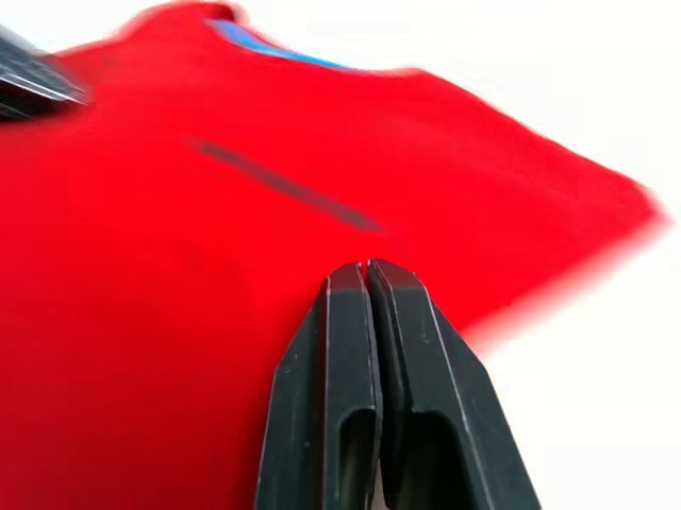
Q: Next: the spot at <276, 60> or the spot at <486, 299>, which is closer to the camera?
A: The spot at <486, 299>.
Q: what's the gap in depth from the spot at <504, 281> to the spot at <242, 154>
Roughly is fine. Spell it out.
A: Twenty-nine millimetres.
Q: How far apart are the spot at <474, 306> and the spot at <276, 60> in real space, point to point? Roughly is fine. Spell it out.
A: One hundred forty-five millimetres.
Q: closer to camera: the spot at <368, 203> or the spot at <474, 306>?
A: The spot at <474, 306>.
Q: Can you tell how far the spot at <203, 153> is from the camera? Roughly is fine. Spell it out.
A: One hundred thirty-three millimetres.
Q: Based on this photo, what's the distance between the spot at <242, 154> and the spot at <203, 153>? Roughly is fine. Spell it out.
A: Twelve millimetres.
